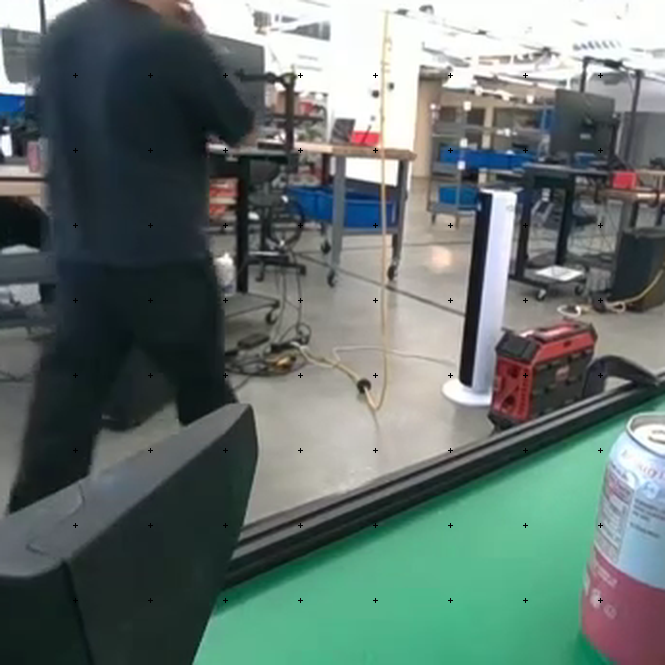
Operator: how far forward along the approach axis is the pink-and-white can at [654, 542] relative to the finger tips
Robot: roughly 134 mm
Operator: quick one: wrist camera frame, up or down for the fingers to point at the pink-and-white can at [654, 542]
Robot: down
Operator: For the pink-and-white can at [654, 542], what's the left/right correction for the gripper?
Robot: 98 mm right
